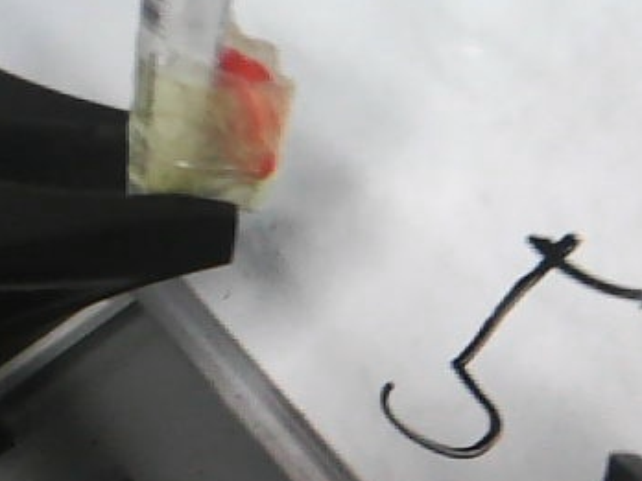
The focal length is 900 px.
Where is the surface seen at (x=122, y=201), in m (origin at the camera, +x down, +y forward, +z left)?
(-0.008, 0.197, 0.042)

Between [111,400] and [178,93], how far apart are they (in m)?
1.225

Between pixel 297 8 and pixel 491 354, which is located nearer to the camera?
pixel 491 354

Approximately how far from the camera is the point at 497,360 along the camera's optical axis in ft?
0.790

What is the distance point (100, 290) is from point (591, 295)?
118mm

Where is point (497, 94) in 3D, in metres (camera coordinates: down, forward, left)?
(-0.038, 0.235, -0.046)

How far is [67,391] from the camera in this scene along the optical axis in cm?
137.6

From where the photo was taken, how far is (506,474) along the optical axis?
0.241m

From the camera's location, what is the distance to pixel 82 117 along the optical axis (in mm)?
210

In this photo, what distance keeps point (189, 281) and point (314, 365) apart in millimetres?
64

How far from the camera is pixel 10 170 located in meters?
0.204

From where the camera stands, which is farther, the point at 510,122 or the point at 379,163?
the point at 379,163

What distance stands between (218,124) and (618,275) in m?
0.102

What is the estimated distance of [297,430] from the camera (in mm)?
290

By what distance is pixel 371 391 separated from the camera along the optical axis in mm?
271

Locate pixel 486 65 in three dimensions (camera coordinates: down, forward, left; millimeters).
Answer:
(-46, 237, -43)

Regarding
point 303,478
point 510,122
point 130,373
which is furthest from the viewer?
point 130,373

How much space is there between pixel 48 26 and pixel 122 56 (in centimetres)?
4.9

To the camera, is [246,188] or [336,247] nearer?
[246,188]

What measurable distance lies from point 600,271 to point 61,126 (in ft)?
0.430

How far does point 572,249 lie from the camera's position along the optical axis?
0.224m

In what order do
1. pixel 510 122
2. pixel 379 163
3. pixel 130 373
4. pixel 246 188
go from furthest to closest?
pixel 130 373, pixel 379 163, pixel 510 122, pixel 246 188

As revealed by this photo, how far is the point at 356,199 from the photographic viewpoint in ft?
0.883
